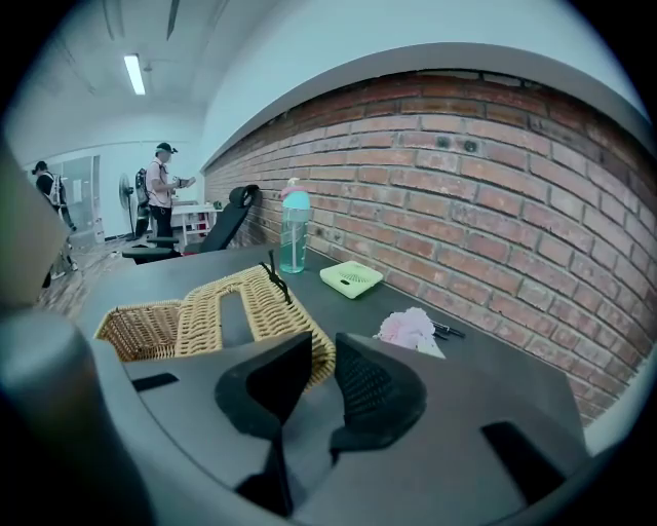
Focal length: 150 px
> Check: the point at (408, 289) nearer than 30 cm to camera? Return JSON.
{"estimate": false}
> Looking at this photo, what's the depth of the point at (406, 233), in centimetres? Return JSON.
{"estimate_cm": 42.2}
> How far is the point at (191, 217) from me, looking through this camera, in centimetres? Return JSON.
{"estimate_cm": 140.6}
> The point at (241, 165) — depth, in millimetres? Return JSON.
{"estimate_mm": 1152}
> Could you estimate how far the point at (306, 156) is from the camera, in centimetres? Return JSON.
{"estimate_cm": 62.7}
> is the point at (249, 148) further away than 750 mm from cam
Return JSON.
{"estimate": true}
